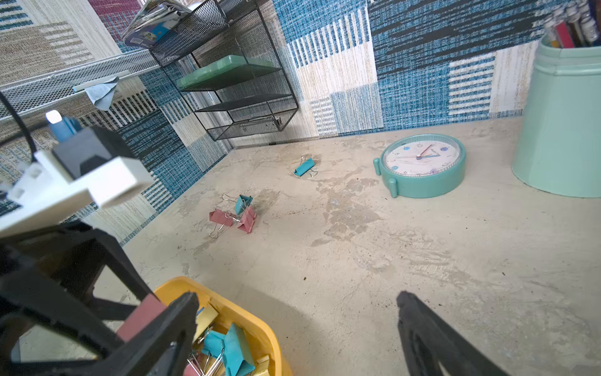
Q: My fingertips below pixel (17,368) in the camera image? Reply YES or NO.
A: NO.
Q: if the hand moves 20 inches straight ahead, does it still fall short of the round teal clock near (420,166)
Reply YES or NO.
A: NO
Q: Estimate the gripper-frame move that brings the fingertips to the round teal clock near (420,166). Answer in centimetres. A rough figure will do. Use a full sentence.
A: The hand-frame displacement from the fingertips to the round teal clock near (420,166) is 20 centimetres right, 4 centimetres down and 26 centimetres forward.
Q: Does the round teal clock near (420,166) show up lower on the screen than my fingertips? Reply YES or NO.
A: NO.
